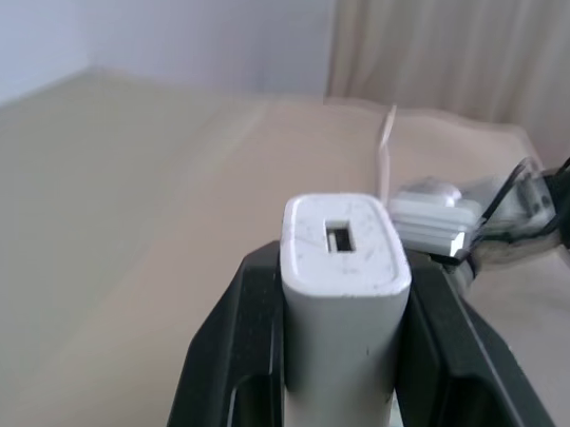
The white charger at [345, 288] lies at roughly 66 millimetres from the camera.
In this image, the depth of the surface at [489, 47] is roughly 1172 millimetres.
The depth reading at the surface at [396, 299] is 66 millimetres.
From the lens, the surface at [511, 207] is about 295 millimetres away.
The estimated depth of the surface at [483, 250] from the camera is 290 millimetres.
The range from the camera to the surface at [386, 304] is 66 millimetres.
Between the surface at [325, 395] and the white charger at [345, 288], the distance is 23 millimetres.
